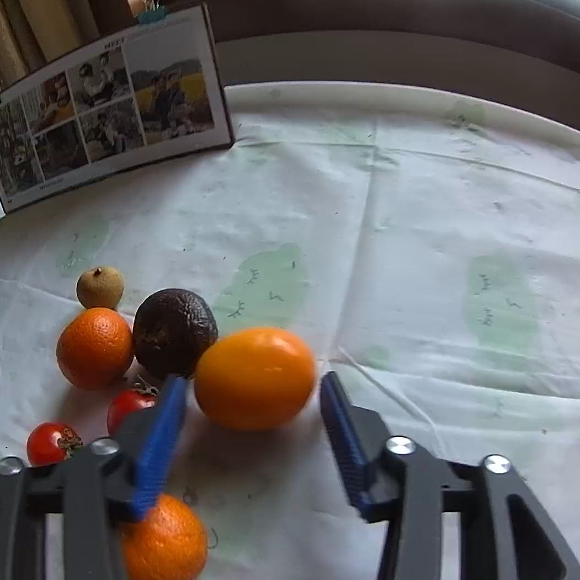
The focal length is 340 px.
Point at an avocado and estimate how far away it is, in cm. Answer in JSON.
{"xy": [173, 333], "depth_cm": 13.3}
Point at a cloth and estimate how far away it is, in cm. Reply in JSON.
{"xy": [421, 260], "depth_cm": 16.1}
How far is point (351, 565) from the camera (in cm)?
8.3
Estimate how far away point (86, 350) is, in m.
0.129
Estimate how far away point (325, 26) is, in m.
0.456
